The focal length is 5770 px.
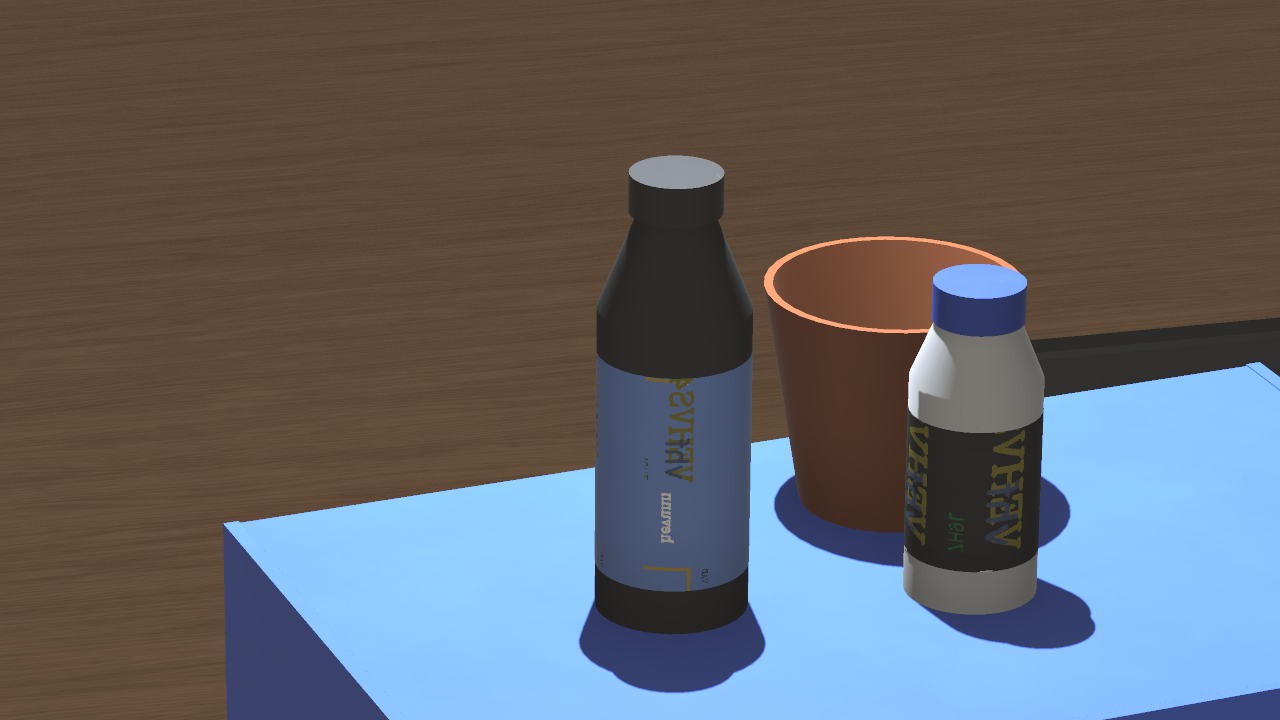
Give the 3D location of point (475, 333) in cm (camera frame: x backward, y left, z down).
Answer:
(-556.0, 15.9, -2.6)

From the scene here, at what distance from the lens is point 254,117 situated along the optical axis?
20.066 ft

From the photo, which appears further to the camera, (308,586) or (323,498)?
(323,498)

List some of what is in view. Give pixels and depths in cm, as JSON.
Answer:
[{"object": "bottle", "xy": [974, 448], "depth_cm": 183.2}]

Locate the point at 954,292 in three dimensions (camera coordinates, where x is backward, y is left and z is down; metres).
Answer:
(-1.825, -0.099, -0.021)

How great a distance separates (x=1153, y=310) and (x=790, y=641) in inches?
150.64

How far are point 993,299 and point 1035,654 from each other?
0.372 feet

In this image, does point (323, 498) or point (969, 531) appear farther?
point (323, 498)

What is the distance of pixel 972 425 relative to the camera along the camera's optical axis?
1.829 meters

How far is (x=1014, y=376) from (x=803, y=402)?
0.099m

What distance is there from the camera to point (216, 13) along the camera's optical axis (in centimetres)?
642.8

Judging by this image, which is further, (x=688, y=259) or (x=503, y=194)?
(x=503, y=194)

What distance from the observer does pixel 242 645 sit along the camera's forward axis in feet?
6.276

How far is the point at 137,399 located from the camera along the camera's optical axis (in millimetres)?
5400

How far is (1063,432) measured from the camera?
78.48 inches

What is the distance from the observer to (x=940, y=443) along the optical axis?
183.5cm

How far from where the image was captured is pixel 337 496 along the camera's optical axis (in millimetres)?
5196

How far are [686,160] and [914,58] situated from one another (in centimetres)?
451.2
